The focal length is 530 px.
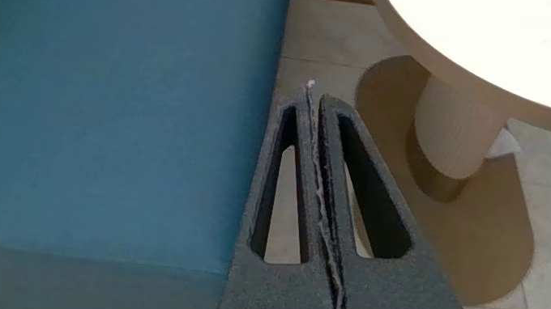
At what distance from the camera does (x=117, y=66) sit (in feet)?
2.321

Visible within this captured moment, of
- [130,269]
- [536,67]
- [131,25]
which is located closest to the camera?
[536,67]

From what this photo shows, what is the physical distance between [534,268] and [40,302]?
3.154 ft

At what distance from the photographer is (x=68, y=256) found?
536 millimetres

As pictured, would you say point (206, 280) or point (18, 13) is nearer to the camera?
point (206, 280)

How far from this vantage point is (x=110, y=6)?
791 millimetres

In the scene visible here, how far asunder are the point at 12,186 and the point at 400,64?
3.634ft

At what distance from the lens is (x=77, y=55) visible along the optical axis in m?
0.716

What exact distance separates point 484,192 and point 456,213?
0.310 feet

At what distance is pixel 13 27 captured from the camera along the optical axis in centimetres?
74.8

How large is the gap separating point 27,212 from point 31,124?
128mm

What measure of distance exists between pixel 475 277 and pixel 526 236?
168 millimetres

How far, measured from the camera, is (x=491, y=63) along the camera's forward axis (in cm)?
34.8

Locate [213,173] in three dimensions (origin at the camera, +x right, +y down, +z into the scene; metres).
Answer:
(-0.072, 0.022, 0.613)

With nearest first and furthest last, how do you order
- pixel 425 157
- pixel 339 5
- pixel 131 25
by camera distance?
pixel 131 25 → pixel 425 157 → pixel 339 5

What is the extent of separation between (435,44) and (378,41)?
1.225 m

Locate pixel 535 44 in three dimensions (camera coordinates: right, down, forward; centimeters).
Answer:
(18.2, -7.8, 36.9)

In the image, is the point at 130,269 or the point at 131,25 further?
the point at 131,25

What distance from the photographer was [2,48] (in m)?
0.718

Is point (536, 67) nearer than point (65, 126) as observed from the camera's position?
Yes

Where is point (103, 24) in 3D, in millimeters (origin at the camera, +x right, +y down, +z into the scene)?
(-255, -192, 764)

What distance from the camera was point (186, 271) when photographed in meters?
0.544

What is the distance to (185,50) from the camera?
0.740 m
